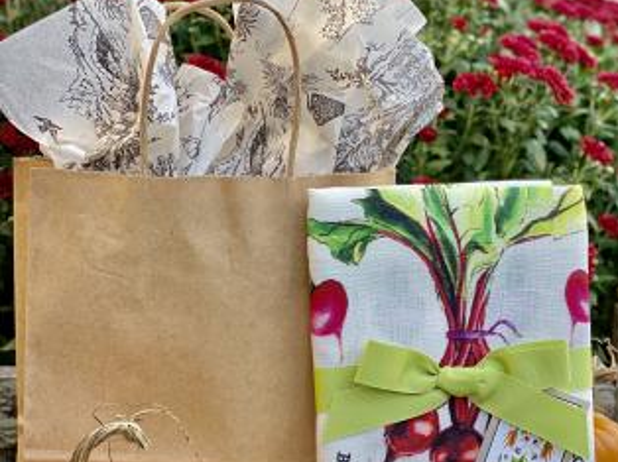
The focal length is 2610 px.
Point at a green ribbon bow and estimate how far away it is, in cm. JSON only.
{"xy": [481, 382], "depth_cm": 128.2}
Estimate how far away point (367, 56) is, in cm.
132.1
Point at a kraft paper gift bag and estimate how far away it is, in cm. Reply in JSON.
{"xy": [172, 341], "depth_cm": 125.8}
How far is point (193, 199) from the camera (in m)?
1.24
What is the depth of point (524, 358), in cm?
128.8
